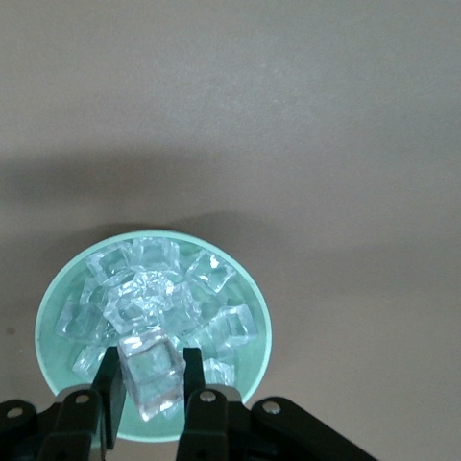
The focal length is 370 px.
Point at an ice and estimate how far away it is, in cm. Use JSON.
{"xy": [151, 362], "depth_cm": 14.3}
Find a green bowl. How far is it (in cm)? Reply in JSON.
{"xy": [53, 348], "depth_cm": 22.0}
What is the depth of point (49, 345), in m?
0.217
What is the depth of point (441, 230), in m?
0.255
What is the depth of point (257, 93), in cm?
22.9
